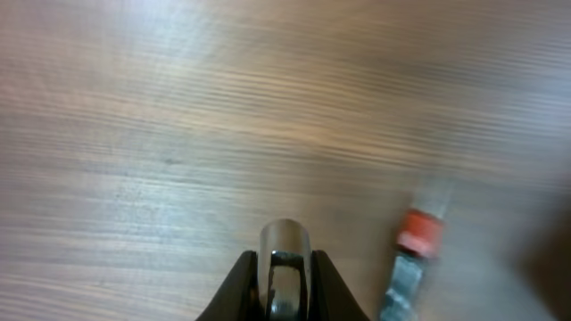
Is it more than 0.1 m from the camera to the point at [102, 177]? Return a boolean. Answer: true
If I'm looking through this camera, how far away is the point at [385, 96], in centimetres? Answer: Maybe 15 cm.
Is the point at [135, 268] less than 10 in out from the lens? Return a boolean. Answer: true
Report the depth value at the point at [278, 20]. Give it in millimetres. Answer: That's 141 mm.
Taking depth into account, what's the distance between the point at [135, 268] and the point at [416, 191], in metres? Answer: That's roughly 0.19 m.
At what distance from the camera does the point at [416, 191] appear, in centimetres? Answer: It's about 17 cm away.
